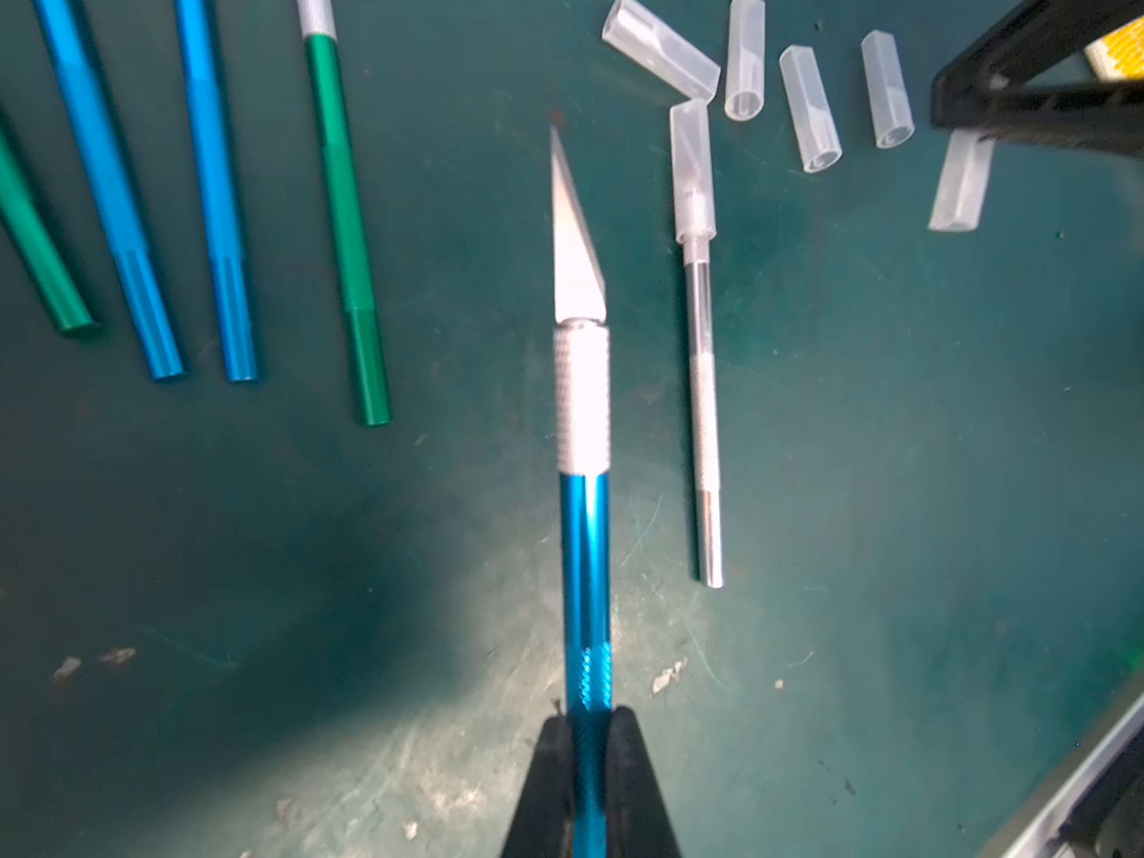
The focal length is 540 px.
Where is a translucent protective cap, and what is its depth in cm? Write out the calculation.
Position in the image: (882, 66)
Endpoints: (877, 31), (896, 144)
Span in pixels = sqrt((896 - 877)^2 + (144 - 31)^2) = 115 px
True span: about 4.2 cm
Depth = focal length * true span / span in pixels = 540 * 4.2 / 115 = 19.7 cm
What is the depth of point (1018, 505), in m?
0.222
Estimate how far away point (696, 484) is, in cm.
16.8
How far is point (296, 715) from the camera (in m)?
0.128
